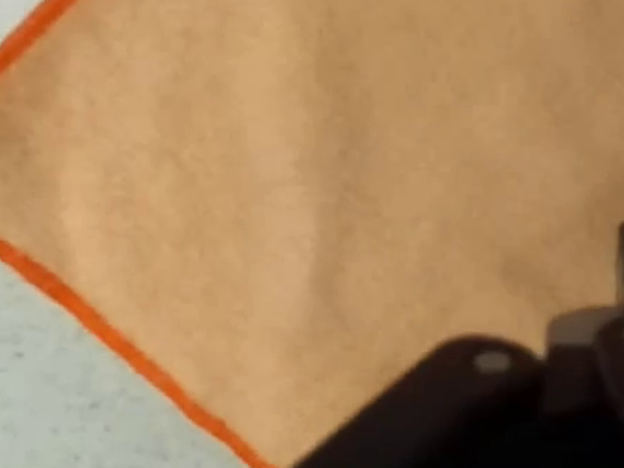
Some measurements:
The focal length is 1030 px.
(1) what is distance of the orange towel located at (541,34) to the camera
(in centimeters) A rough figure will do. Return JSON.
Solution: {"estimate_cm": 26}
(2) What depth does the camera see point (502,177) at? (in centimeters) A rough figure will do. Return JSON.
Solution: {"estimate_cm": 28}
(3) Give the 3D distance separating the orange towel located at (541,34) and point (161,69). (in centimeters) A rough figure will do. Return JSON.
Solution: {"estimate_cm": 10}
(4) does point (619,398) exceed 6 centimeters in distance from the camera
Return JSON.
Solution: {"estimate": true}
